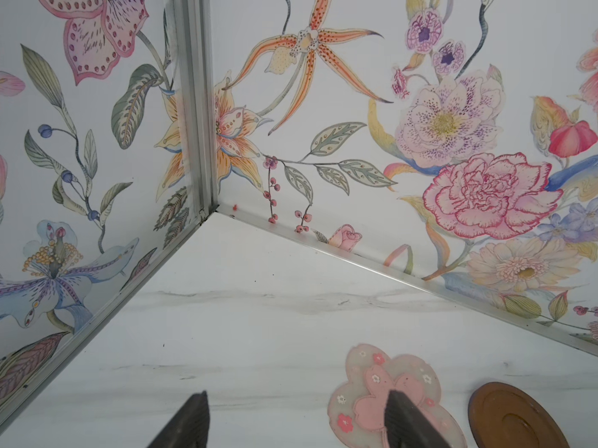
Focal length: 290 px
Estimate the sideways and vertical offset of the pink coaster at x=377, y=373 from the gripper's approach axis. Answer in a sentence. The sideways and vertical offset from the gripper's axis to the pink coaster at x=377, y=373 is 98 mm right and 204 mm down.
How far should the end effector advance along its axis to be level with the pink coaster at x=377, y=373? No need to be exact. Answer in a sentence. The gripper's remaining advance to be level with the pink coaster at x=377, y=373 is 190 mm.
